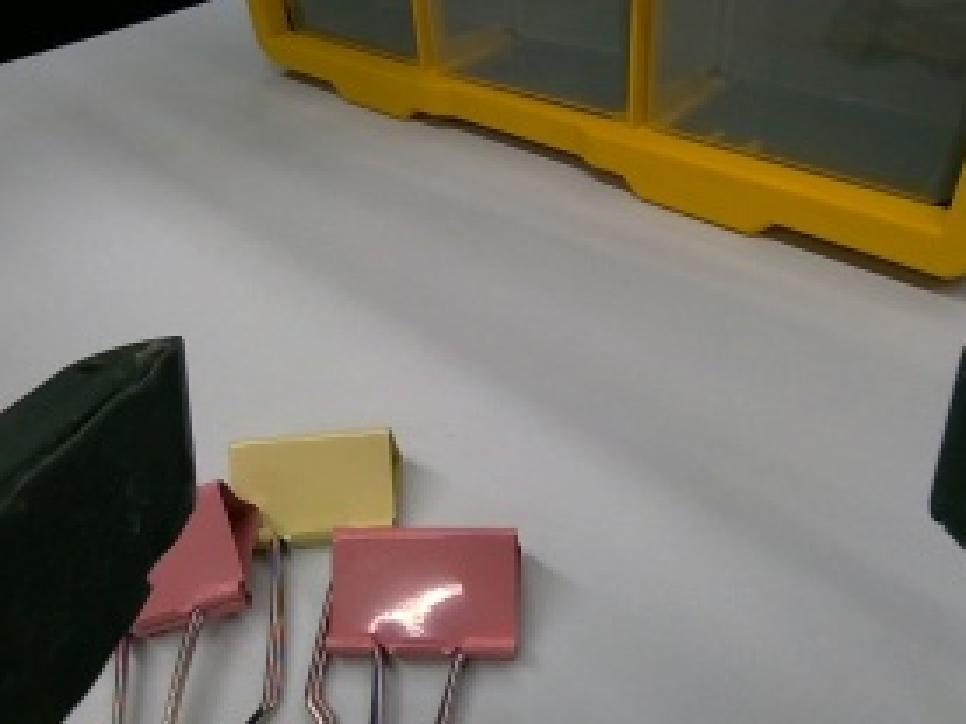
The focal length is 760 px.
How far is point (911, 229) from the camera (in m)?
0.237
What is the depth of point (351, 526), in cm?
18.7
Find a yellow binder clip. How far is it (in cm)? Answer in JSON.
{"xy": [316, 480], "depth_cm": 19.0}
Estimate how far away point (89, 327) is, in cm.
27.2
